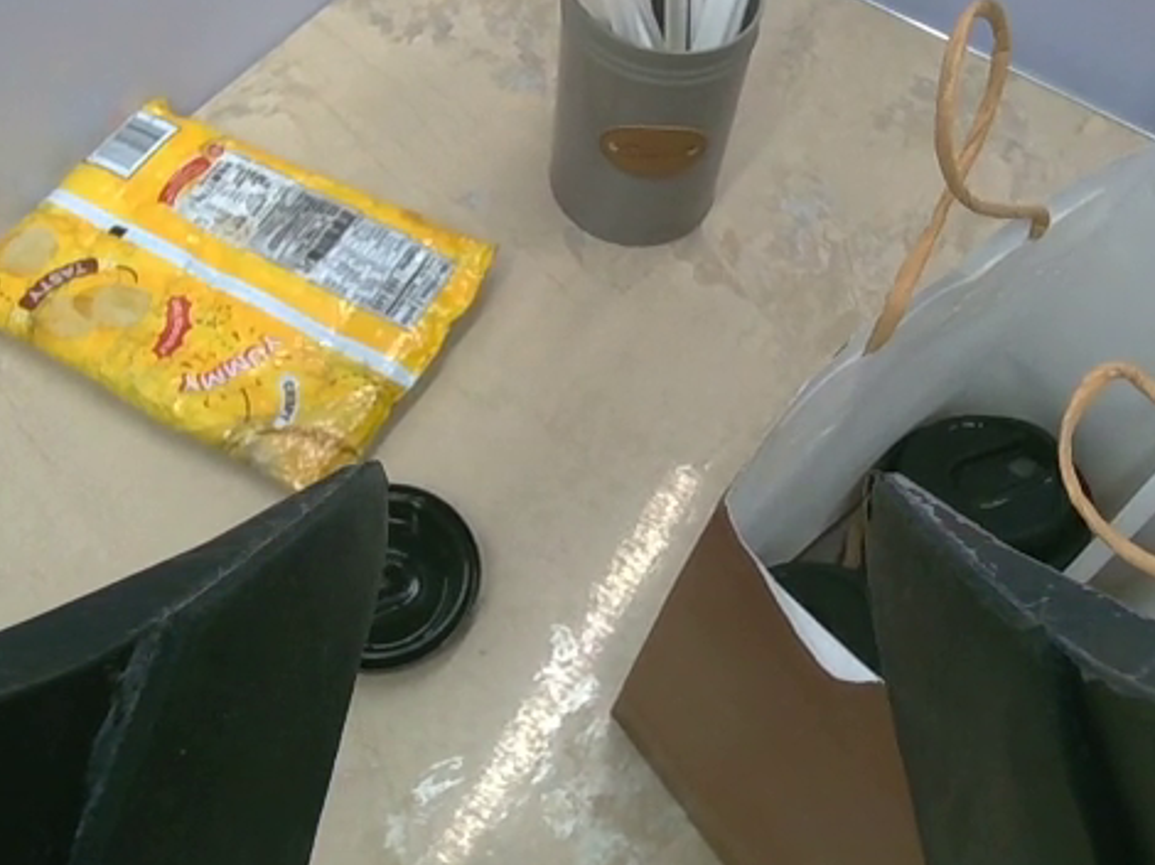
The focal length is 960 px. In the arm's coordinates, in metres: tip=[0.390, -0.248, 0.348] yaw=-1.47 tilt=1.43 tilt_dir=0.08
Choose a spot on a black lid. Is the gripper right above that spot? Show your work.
Black lid: pixel (431, 573)
Going straight down, the gripper lands at: (576, 805)
Gap right in the image ≈ -0.074 m
Gap up in the image ≈ 0.097 m
Image right, in the arm's axes = (cos(yaw), sin(yaw)) = (cos(-1.47), sin(-1.47)) = (0.101, -0.995)
Image up, in the arm's axes = (-sin(yaw), cos(yaw)) = (0.995, 0.101)
Move = gap right · image right + gap up · image up = -0.074 · (0.101, -0.995) + 0.097 · (0.995, 0.101) = (0.089, 0.083) m
New position = tip + move = (0.390, -0.248) + (0.089, 0.083) = (0.479, -0.165) m
Distance to move = √(0.089² + 0.083²) = 0.122 m
Lined up (within 0.02 m)? 0.122 ≥ 0.02, so no
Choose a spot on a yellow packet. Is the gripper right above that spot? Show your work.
Yellow packet: pixel (251, 301)
Going straight down, the gripper lands at: (576, 805)
Gap right in the image ≈ -0.182 m
Gap up in the image ≈ 0.232 m
Image right, in the arm's axes = (cos(yaw), sin(yaw)) = (cos(-1.47), sin(-1.47)) = (0.101, -0.995)
Image up, in the arm's axes = (-sin(yaw), cos(yaw)) = (0.995, 0.101)
Move = gap right · image right + gap up · image up = -0.182 · (0.101, -0.995) + 0.232 · (0.995, 0.101) = (0.212, 0.205) m
New position = tip + move = (0.390, -0.248) + (0.212, 0.205) = (0.602, -0.043) m
Distance to move = √(0.212² + 0.205²) = 0.295 m
Lined up (within 0.02 m)? 0.295 ≥ 0.02, so no
